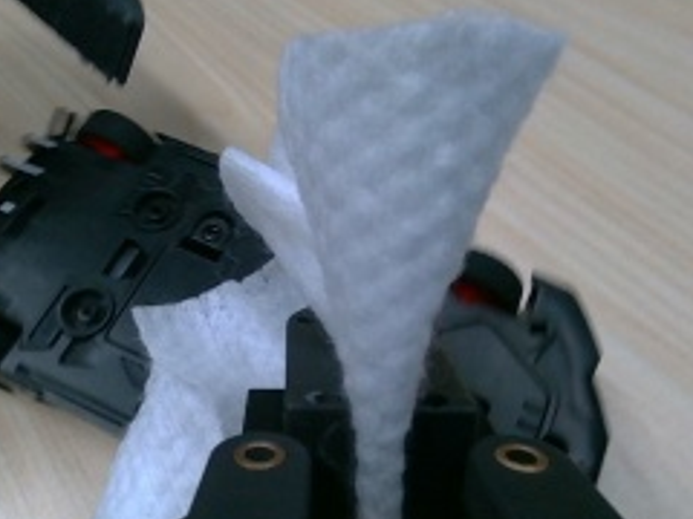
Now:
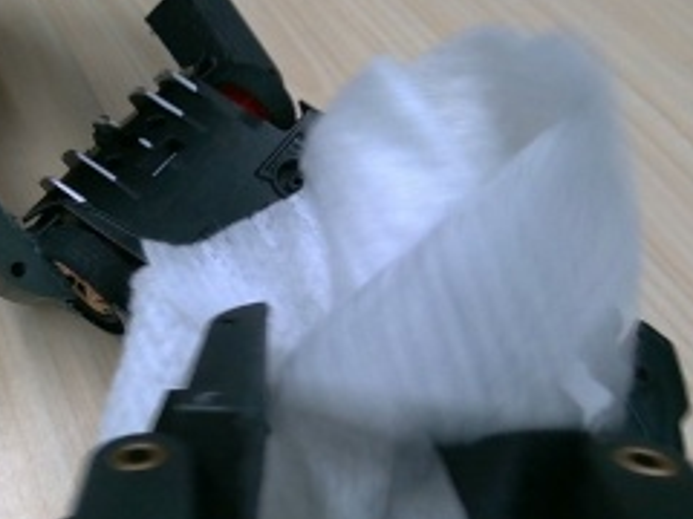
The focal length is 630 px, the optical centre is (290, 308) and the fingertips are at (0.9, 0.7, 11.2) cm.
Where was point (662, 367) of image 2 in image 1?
[565, 321]
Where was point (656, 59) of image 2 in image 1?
[578, 2]
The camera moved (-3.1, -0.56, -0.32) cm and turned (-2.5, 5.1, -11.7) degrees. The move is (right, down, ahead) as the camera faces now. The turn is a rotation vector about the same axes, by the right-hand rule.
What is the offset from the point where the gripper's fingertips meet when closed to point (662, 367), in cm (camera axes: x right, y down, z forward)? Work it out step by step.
Match in image 1: (565, 321)
Lens distortion: small
With the camera's turn undone = (565, 321) rotated by (2.5, -5.1, 11.7) degrees = (495, 342)
Shift in x = 495 - 662 = -167 px
Pixels from centre = 495 - 290 = 205 px
Depth = (focal length · move right - pixels from centre · move ahead) / shift = (630 · (-3.1) - 205 · (-0.32)) / (-167) = (-1953 - (-65.6)) / (-167) = -1887.4 / (-167) = 11.3 cm
Right of the camera = (x - centre x) · depth / focal length = (662 - 290) · 11.3 / 630 = 6.7 cm
Down from the camera = (y - centre y) · depth / focal length = (367 - 308) · 11.3 / 630 = 1.1 cm
From the fingertips = (right, down, depth) - fingertips = (6.7, 1.1, 11.3) - (0.9, 0.7, 11.2) = (5.8, 0.4, 0.1) cm
Between the fingers? no
